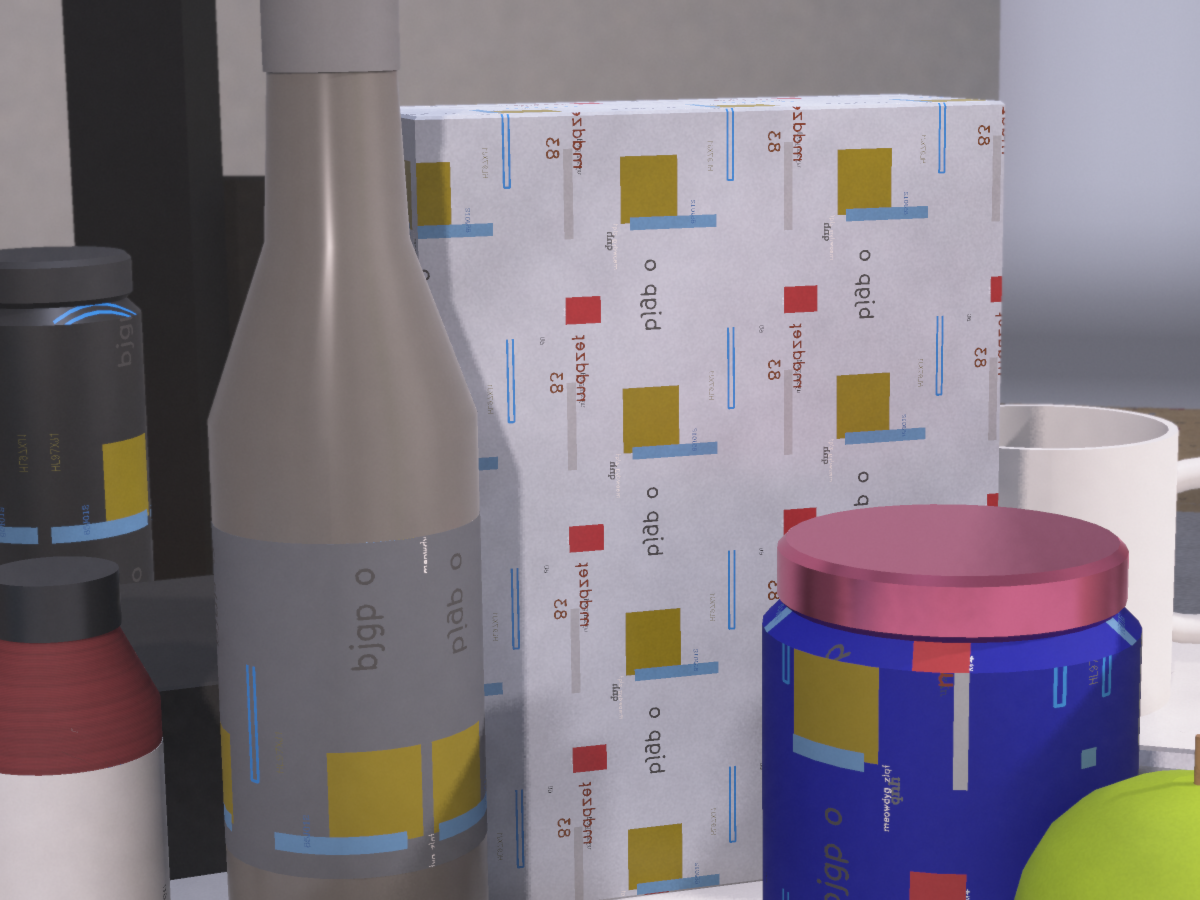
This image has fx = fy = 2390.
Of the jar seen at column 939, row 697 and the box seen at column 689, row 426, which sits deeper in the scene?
box
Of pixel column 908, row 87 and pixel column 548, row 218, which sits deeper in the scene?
pixel column 908, row 87
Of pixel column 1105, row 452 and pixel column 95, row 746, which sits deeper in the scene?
pixel column 1105, row 452
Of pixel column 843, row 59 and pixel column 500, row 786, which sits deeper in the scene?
pixel column 843, row 59
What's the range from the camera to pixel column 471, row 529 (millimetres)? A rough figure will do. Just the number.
530
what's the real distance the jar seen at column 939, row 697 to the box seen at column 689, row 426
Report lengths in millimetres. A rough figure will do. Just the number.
118
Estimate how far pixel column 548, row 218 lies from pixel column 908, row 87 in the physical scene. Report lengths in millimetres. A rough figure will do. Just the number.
4872
